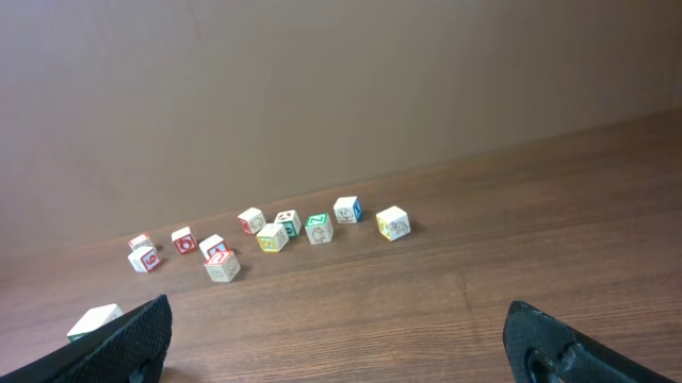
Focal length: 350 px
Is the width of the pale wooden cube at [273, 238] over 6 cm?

no

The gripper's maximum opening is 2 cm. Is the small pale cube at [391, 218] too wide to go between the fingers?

yes

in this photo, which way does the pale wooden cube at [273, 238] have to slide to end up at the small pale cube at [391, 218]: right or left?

right

